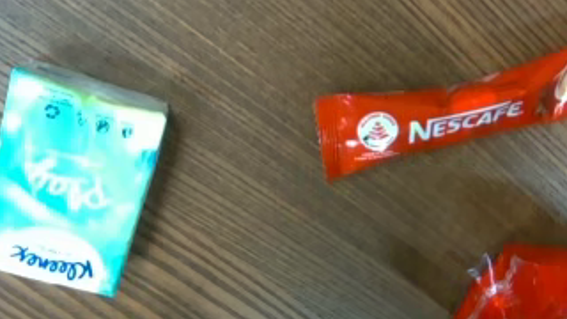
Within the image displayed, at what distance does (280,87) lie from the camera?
22.2 cm

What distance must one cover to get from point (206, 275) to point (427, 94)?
115mm

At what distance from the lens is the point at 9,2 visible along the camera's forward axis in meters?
0.199

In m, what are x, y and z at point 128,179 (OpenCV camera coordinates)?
(-0.053, 0.007, 0.196)

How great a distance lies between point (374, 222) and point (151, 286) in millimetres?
98

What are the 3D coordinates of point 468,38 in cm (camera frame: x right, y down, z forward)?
(7.1, -4.7, 22.7)

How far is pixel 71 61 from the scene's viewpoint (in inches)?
8.18

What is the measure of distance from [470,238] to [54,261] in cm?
17.3

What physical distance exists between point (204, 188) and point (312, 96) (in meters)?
0.056

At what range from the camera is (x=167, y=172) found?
225 mm

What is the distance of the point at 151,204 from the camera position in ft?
0.747

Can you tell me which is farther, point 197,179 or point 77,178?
point 197,179

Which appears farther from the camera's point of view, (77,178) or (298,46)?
(298,46)

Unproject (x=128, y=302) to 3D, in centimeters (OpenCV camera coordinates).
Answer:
(-6.6, 6.1, 23.9)

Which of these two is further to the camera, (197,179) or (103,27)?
(197,179)

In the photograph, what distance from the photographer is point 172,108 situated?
0.218m

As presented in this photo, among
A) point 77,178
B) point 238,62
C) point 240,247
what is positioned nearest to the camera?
point 77,178

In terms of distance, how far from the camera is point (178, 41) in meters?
0.211

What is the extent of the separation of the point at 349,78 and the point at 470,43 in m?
0.049

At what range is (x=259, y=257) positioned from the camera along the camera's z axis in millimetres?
242

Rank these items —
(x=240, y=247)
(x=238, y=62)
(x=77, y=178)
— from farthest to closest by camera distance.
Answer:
(x=240, y=247), (x=238, y=62), (x=77, y=178)

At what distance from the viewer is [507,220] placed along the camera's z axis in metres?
0.254

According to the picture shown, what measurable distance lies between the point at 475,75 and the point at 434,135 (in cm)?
3.3
